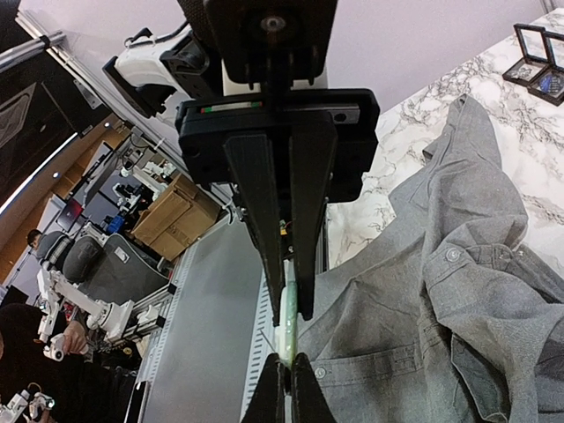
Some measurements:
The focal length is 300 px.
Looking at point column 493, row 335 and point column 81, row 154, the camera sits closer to point column 493, row 335.
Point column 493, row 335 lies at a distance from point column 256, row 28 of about 19 centimeters.
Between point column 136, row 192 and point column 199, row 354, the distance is 338 centimeters.
